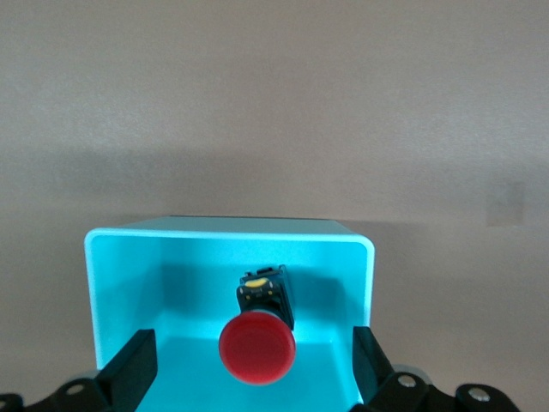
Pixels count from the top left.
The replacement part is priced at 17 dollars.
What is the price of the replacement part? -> The replacement part costs 17 dollars.
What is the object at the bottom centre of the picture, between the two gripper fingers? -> It is an open light blue bin with a round red object inside it.
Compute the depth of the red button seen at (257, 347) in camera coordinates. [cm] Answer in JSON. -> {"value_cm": 16.3}
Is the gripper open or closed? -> The gripper is open.
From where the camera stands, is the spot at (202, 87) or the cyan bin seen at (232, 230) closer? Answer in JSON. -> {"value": "cyan bin seen at (232, 230)"}
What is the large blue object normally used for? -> It is normally used for holding or storing items.
